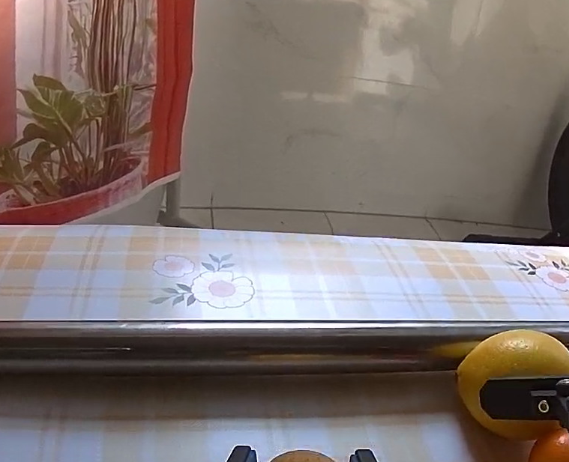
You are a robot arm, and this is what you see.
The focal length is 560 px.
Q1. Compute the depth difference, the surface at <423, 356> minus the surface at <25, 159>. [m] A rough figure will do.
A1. -0.55 meters

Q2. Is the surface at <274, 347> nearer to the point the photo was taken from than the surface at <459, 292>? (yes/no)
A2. yes

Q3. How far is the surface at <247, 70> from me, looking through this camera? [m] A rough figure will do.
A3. 1.28 meters

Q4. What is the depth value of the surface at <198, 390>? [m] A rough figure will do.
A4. 0.27 meters

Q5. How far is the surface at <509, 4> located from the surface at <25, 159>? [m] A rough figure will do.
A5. 1.18 meters

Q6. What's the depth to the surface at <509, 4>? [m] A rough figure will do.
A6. 1.28 meters

